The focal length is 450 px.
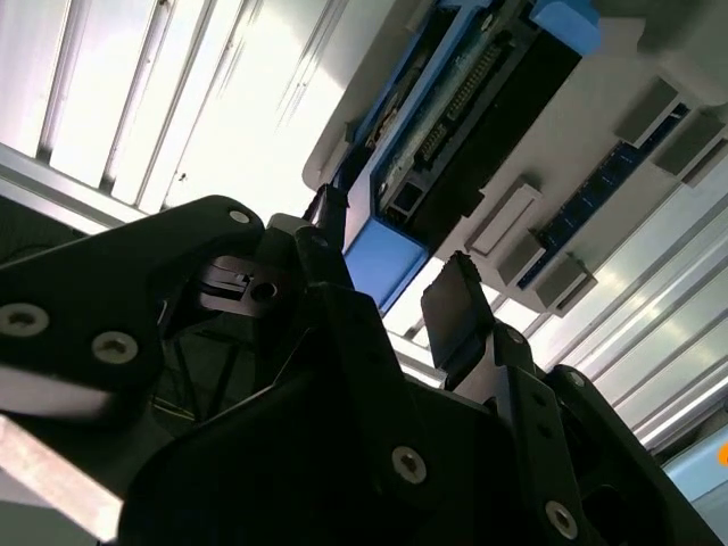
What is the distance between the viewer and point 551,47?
0.361 feet

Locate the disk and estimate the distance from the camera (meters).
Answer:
(478,114), 0.119 meters

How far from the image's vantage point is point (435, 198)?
13.1 cm

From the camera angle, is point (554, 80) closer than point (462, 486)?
No

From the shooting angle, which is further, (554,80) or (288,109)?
(288,109)

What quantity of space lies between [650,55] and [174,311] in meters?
0.14

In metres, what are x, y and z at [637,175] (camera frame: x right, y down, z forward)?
(0.172, -0.059, 0.279)

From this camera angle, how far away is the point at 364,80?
25.5 cm

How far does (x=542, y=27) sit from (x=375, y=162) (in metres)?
0.07

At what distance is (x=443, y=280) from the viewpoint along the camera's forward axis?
149mm

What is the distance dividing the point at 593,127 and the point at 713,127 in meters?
0.06

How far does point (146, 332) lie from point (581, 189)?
0.916 feet

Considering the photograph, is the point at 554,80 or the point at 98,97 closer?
the point at 554,80

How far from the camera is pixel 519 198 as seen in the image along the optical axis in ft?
0.91

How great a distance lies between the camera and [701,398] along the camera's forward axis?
15.22 inches

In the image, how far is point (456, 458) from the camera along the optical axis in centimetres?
7.7

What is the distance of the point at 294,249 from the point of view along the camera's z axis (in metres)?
0.11

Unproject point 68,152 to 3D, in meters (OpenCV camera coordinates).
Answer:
(-0.182, -0.073, 0.278)
